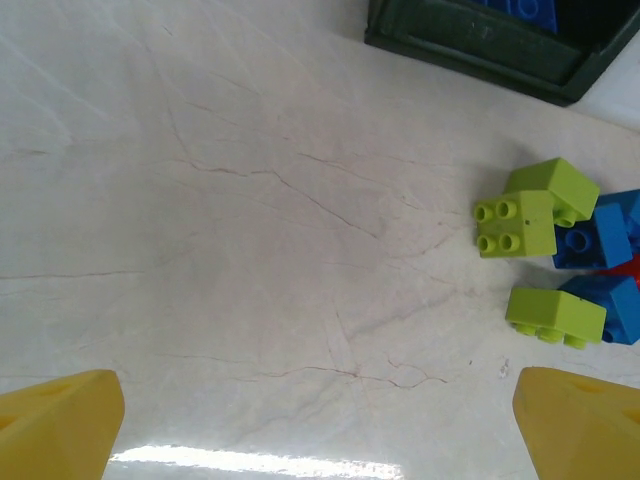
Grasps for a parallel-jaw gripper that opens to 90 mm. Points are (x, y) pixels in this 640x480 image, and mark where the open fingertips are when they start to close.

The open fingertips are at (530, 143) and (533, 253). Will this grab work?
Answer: Yes

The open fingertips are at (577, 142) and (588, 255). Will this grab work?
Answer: No

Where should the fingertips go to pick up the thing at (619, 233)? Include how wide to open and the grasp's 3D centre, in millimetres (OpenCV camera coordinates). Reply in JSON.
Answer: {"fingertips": [[533, 131], [535, 267]], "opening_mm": 77, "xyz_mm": [123, -24, 218]}

